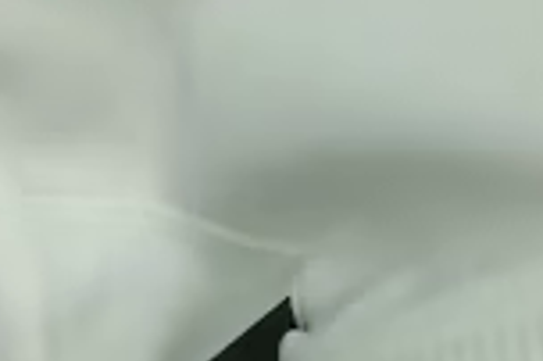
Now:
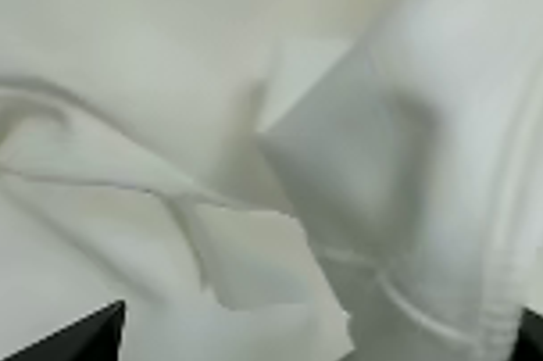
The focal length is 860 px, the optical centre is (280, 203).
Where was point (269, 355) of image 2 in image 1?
out of view
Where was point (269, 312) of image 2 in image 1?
out of view
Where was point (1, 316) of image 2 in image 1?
out of view
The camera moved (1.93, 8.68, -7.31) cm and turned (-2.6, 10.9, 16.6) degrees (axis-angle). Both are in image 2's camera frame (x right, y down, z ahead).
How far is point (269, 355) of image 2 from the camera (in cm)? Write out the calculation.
Match in image 1: out of view, so can't triangulate
Estimated depth ≈ 35.3 cm
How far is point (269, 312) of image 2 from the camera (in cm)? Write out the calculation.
Match in image 1: out of view, so can't triangulate
Estimated depth ≈ 34.7 cm
